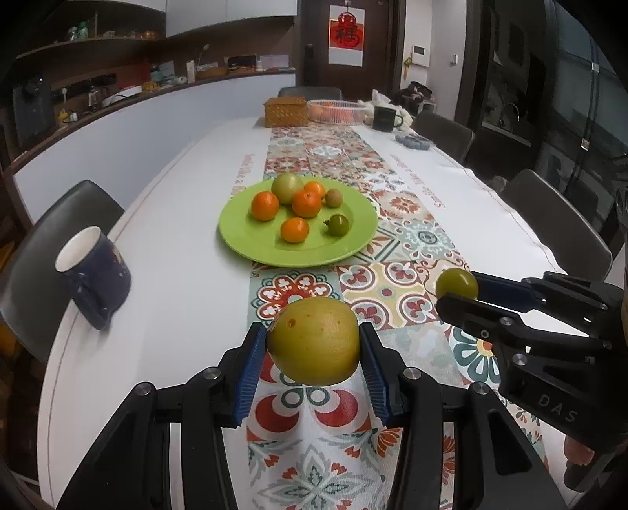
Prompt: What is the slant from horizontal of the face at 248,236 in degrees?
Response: 21

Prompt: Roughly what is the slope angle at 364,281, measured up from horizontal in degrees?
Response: 0

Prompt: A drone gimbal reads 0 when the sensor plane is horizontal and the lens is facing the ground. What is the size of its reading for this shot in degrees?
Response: 47

